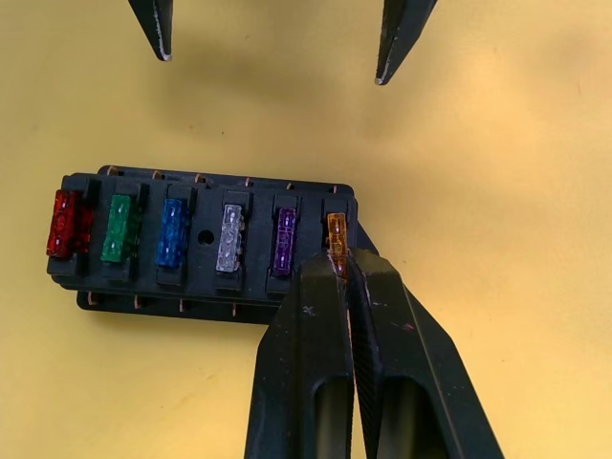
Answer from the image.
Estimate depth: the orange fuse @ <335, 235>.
Looks like 10.4cm.
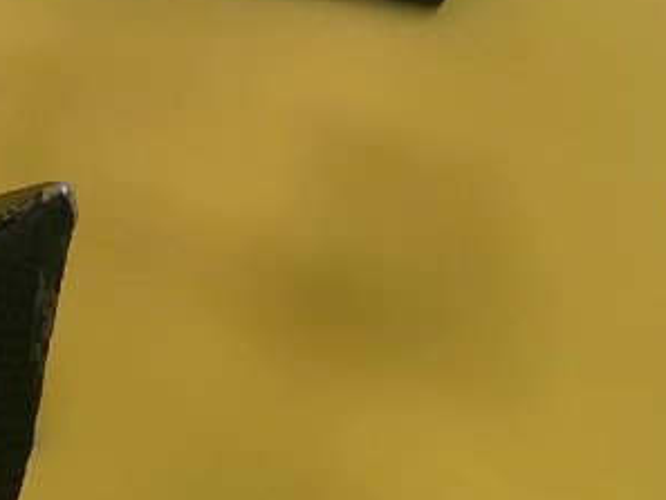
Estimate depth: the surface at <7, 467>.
Looks like 8.2cm.
